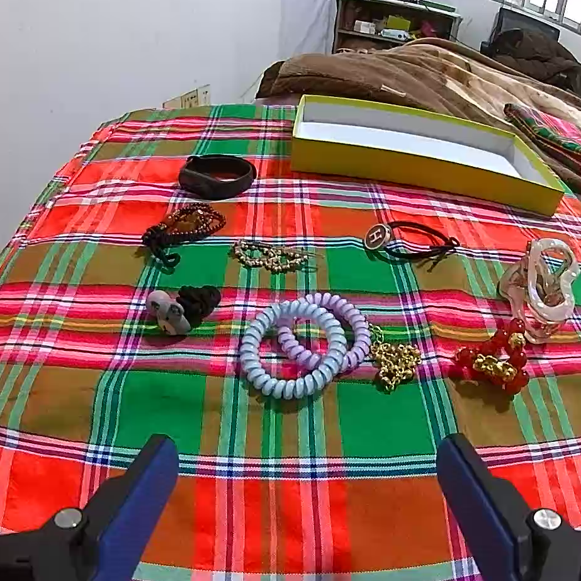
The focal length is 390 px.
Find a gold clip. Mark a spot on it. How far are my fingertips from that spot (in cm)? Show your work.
Where the fingertips would meet: at (304, 435), depth ≈ 13.1 cm
Gold clip: at (270, 255), depth ≈ 25.2 cm
Ahead = object depth - fingertip depth = 25.2 - 13.1 = 12.1 cm
Right of the fingertips ≈ -2.2 cm
Down from the fingertips ≈ -8.7 cm
Distance = sqrt(ahead^2 + right^2 + down^2) = sqrt(12.1^2 + (-2.2)^2 + (-8.7)^2) = 15.1 cm
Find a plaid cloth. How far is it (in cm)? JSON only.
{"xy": [311, 531], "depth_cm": 14.5}
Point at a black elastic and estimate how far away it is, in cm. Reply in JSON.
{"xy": [412, 242], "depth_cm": 27.6}
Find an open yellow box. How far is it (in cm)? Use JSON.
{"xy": [437, 172], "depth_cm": 31.5}
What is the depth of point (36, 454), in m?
0.151
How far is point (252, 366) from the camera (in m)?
0.187
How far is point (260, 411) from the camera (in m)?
0.181
